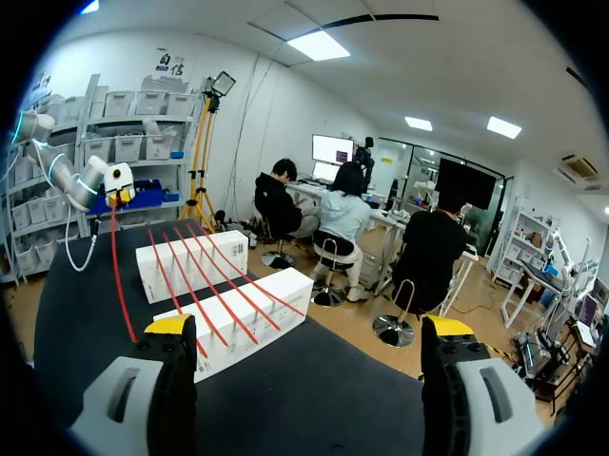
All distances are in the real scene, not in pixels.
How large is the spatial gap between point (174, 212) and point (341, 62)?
9.841ft

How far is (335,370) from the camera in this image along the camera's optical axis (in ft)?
0.965

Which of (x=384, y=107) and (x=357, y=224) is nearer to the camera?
(x=357, y=224)

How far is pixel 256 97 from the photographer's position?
2328 millimetres

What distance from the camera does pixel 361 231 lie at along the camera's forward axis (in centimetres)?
142.7

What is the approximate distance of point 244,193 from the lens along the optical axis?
286.3 centimetres

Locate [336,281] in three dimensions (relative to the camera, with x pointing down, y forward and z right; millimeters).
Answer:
(516, 2044, 278)

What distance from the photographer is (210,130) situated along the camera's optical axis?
2013 mm

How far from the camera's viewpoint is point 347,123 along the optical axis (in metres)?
4.215

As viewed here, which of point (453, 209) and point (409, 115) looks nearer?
point (453, 209)

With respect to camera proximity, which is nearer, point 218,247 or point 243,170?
point 218,247

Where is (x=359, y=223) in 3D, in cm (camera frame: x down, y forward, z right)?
(-5.9, 133.8, 33.7)

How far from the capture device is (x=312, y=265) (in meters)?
2.264

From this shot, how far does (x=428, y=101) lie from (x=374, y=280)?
3038 mm

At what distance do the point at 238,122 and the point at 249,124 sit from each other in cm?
19.9

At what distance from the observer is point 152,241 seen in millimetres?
351

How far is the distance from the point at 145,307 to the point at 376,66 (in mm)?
3195
